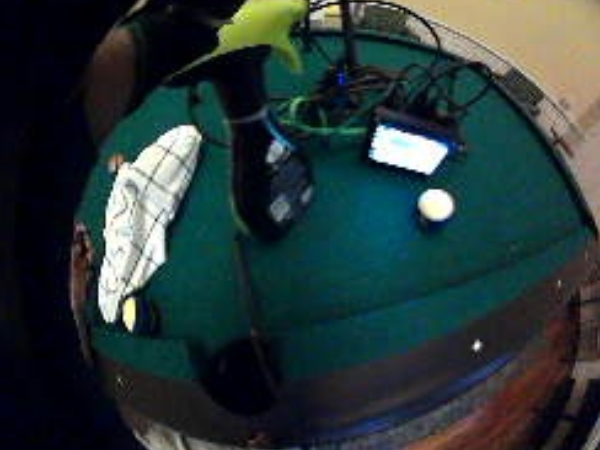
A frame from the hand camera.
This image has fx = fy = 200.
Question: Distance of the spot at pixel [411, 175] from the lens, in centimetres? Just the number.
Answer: 26.6

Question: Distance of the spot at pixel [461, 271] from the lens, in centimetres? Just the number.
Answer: 19.6

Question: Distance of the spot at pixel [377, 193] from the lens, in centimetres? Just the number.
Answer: 26.4

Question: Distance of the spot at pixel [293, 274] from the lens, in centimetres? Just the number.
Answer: 23.9

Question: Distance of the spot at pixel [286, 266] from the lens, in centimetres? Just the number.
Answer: 24.4

